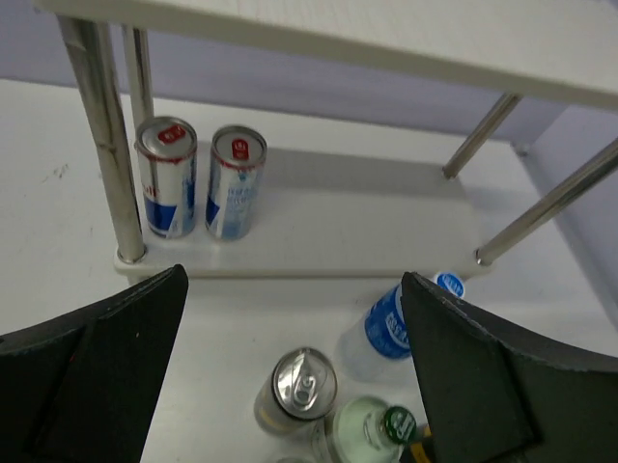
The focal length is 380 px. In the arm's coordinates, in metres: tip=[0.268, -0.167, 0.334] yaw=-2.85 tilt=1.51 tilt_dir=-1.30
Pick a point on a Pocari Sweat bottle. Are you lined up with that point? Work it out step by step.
Pocari Sweat bottle: at (374, 344)
Going straight down, the gripper lands at: (214, 418)
Gap right in the image: about 0.146 m
Gap up in the image: about 0.065 m
Image right, in the arm's axes = (cos(yaw), sin(yaw)) = (cos(-2.85), sin(-2.85)) = (-0.958, -0.287)
Image up, in the arm's axes = (-sin(yaw), cos(yaw)) = (0.287, -0.958)
Move = gap right * image right + gap up * image up = 0.146 * (-0.958, -0.287) + 0.065 * (0.287, -0.958) = (-0.121, -0.104) m
New position = tip + move = (0.268, -0.167) + (-0.121, -0.104) = (0.147, -0.271) m
Distance to move = sqrt((-0.121)^2 + (-0.104)^2) = 0.160 m
Lined up (within 0.02 m)? 0.160 >= 0.02, so no
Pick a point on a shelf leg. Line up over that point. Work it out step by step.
Shelf leg: at (87, 39)
Going straight down, the gripper lands at: (214, 418)
Gap right in the image: about -0.120 m
Gap up in the image: about 0.133 m
Image right, in the arm's axes = (cos(yaw), sin(yaw)) = (cos(-2.85), sin(-2.85)) = (-0.958, -0.287)
Image up, in the arm's axes = (-sin(yaw), cos(yaw)) = (0.287, -0.958)
Move = gap right * image right + gap up * image up = -0.120 * (-0.958, -0.287) + 0.133 * (0.287, -0.958) = (0.153, -0.093) m
New position = tip + move = (0.268, -0.167) + (0.153, -0.093) = (0.421, -0.260) m
Distance to move = sqrt(0.153^2 + (-0.093)^2) = 0.179 m
Lined up to begin with (within 0.02 m)? 0.179 >= 0.02, so no
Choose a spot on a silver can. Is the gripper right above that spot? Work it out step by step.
Silver can: at (237, 149)
Going straight down, the gripper lands at: (214, 418)
Gap right in the image: about -0.029 m (measured in the arm's xy plane; from this camera angle, the point appears right of the landing spot)
Gap up in the image: about 0.200 m
Image right, in the arm's axes = (cos(yaw), sin(yaw)) = (cos(-2.85), sin(-2.85)) = (-0.958, -0.287)
Image up, in the arm's axes = (-sin(yaw), cos(yaw)) = (0.287, -0.958)
Move = gap right * image right + gap up * image up = -0.029 * (-0.958, -0.287) + 0.200 * (0.287, -0.958) = (0.085, -0.183) m
New position = tip + move = (0.268, -0.167) + (0.085, -0.183) = (0.353, -0.350) m
Distance to move = sqrt(0.085^2 + (-0.183)^2) = 0.202 m
Lined up (within 0.02 m)? 0.202 >= 0.02, so no
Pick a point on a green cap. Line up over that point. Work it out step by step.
Green cap: at (400, 423)
Going straight down, the gripper lands at: (214, 418)
Gap right in the image: about 0.128 m
Gap up in the image: about -0.022 m
Image right, in the arm's axes = (cos(yaw), sin(yaw)) = (cos(-2.85), sin(-2.85)) = (-0.958, -0.287)
Image up, in the arm's axes = (-sin(yaw), cos(yaw)) = (0.287, -0.958)
Move = gap right * image right + gap up * image up = 0.128 * (-0.958, -0.287) + (-0.022) * (0.287, -0.958) = (-0.129, -0.016) m
New position = tip + move = (0.268, -0.167) + (-0.129, -0.016) = (0.139, -0.183) m
Distance to move = sqrt((-0.129)^2 + (-0.016)^2) = 0.130 m
Lined up to begin with (within 0.02 m)? 0.130 >= 0.02, so no
